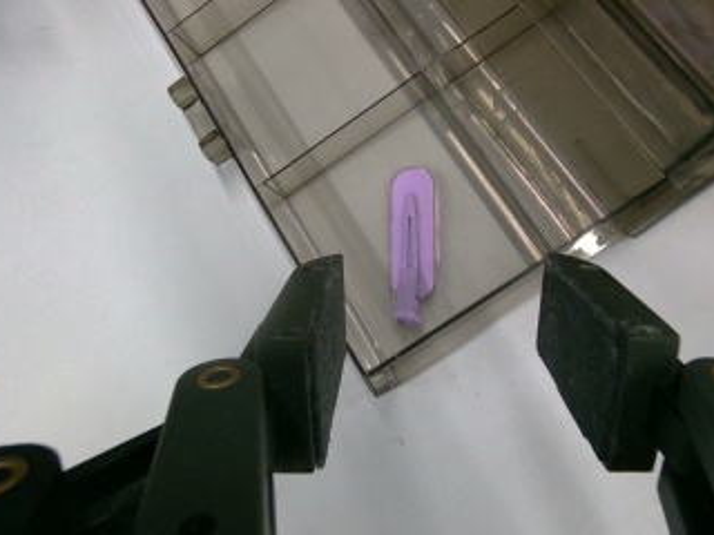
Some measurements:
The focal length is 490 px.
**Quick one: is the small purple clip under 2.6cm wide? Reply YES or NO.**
YES

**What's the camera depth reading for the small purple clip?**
16.4cm

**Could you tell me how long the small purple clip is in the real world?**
5.4cm

